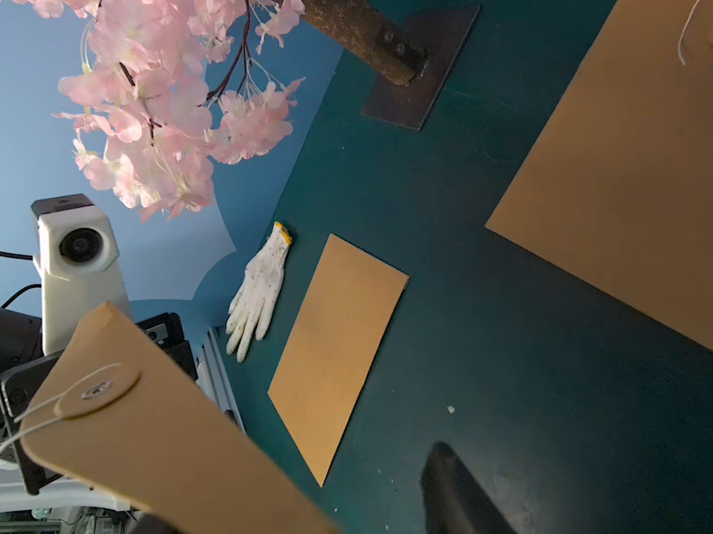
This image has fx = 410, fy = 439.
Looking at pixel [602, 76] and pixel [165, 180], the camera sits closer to pixel [165, 180].
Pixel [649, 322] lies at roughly 27.5cm from the camera.
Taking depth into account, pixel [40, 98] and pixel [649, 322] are 75.8cm apart.
